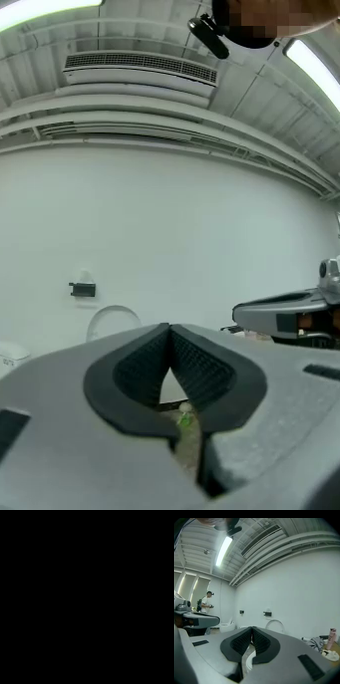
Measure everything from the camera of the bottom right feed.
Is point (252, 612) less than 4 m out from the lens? Yes.
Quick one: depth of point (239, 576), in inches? 84.4
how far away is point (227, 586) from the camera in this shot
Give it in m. 2.732
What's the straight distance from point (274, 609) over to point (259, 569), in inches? 61.5
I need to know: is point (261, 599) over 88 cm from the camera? Yes.
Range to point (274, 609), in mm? 1138
